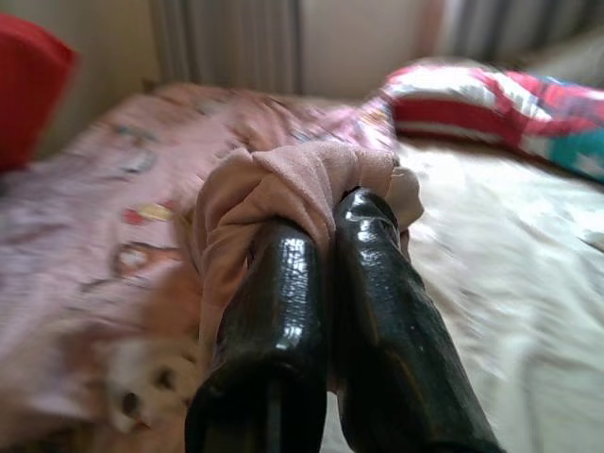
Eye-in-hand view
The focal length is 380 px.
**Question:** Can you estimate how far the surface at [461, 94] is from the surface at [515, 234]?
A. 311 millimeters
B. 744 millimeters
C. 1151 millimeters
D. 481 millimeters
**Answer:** D

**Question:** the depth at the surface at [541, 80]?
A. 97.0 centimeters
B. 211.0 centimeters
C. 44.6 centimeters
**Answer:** A

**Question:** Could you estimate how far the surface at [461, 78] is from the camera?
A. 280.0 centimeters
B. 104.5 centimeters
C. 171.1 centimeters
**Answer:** B

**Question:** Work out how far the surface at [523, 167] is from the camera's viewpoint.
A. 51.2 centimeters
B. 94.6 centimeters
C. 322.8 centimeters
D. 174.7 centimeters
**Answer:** B

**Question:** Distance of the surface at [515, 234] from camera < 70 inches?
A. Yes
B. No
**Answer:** A

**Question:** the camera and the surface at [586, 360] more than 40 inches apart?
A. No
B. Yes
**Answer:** A

